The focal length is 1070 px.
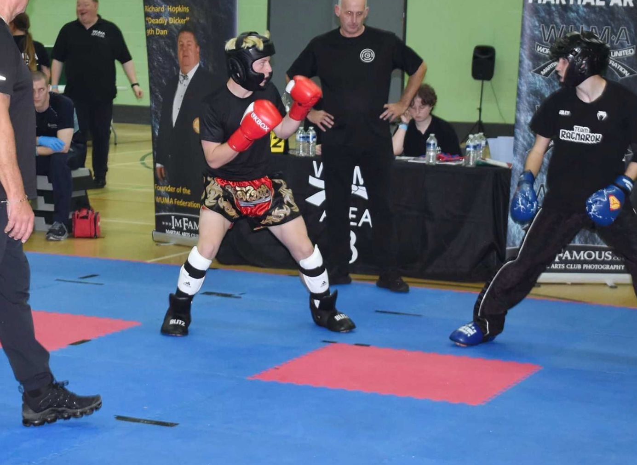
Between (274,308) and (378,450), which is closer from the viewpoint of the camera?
(378,450)

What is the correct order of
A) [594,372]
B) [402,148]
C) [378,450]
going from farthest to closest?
[402,148] > [594,372] > [378,450]

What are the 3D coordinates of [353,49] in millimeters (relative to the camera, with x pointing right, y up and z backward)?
(230, 1206, -7018)

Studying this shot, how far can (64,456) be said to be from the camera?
4.07 m

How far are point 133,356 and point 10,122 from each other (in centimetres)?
186

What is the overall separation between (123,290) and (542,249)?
2877 mm

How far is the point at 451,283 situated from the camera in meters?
7.57

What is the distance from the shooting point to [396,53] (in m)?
7.09

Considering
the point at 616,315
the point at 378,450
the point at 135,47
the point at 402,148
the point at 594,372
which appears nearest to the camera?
the point at 378,450

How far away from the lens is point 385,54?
7035 millimetres

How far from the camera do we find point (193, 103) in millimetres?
8015

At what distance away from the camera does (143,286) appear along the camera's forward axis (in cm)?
718

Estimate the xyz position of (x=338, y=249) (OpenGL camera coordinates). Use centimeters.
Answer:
(13, -12, -728)

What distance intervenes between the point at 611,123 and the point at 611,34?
2.13 metres

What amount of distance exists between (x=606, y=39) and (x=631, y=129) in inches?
81.5

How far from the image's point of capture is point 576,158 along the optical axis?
17.9ft

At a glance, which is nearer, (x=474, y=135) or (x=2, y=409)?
(x=2, y=409)

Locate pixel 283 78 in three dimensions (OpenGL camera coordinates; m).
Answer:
(-0.62, 2.74, -18.96)

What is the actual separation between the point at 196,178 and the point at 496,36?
1045cm

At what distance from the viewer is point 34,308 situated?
6497 millimetres

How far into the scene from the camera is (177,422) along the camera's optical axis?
4.48m

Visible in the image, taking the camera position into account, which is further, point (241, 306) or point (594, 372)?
point (241, 306)

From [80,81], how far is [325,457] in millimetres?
8237
